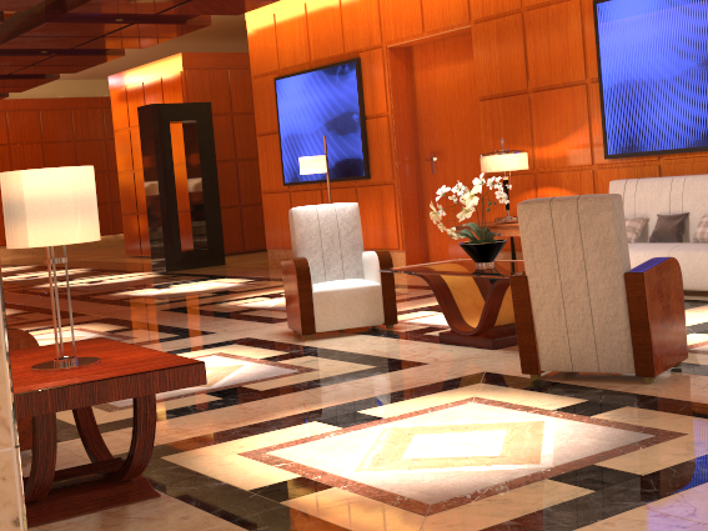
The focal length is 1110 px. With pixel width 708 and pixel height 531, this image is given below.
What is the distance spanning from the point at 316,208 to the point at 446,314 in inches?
66.0

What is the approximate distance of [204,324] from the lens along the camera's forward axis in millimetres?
9659

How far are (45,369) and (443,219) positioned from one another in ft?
29.6

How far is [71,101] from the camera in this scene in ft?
90.4

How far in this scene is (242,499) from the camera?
413 centimetres

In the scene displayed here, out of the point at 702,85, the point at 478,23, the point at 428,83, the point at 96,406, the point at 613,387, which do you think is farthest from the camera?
the point at 428,83

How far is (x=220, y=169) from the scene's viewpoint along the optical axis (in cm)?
1913

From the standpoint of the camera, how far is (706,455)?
4123 millimetres

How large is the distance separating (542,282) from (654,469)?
5.85ft

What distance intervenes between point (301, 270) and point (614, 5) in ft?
13.0

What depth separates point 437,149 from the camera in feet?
41.8

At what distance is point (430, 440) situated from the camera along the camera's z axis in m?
4.75

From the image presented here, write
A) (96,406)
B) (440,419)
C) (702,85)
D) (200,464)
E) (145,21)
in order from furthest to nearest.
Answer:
(145,21), (702,85), (96,406), (440,419), (200,464)

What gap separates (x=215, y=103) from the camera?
62.5 ft

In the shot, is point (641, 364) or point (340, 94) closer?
point (641, 364)

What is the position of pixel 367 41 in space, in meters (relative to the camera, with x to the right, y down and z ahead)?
(0.16, -2.65, 13.02)

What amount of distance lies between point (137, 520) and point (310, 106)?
1057 cm

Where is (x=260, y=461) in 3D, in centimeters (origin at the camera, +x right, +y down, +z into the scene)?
(-39, 82, 466)

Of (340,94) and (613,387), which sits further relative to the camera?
(340,94)

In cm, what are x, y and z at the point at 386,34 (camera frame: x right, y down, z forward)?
(38, -267, 1269)

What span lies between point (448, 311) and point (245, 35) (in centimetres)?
1569

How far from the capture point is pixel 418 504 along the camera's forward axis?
386 cm

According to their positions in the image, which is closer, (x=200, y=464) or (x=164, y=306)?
(x=200, y=464)
